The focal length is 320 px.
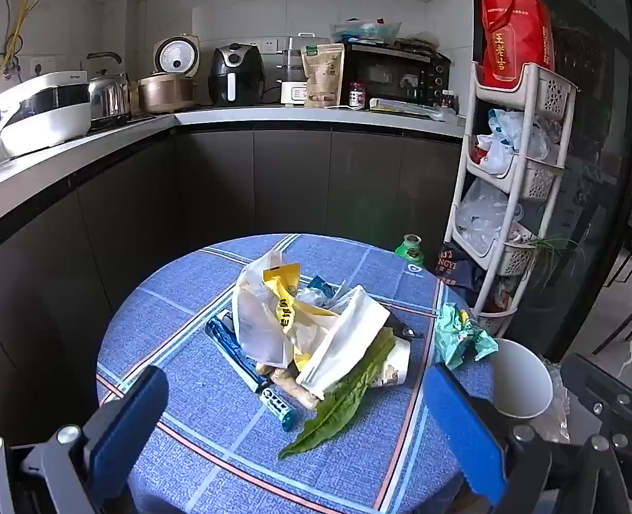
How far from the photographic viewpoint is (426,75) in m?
1.282

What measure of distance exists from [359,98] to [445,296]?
3.536 ft

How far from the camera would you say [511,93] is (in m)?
0.737

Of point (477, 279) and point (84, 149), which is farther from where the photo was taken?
point (477, 279)

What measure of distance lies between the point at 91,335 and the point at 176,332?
34.8 cm

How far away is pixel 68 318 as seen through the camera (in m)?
0.478

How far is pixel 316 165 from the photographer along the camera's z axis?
123.2 cm

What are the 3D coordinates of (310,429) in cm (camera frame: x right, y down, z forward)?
(-0.4, 17.0, 28.0)

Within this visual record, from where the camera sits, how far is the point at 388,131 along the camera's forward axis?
1.200 m

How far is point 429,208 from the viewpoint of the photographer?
136.1 centimetres

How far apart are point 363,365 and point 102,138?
0.727m

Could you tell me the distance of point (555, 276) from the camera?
0.864 meters

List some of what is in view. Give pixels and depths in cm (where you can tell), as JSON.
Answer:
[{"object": "white rack", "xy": [548, 89]}, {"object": "red bag", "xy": [515, 38]}, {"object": "round blue-clothed table", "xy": [244, 449], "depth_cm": 26.1}]

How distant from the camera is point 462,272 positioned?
3.601ft

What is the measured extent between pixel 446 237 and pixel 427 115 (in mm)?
549

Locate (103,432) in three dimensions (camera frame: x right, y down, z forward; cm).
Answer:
(-5.6, 4.6, 6.0)

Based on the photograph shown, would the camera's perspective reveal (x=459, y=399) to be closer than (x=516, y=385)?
Yes

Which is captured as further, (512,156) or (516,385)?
(512,156)
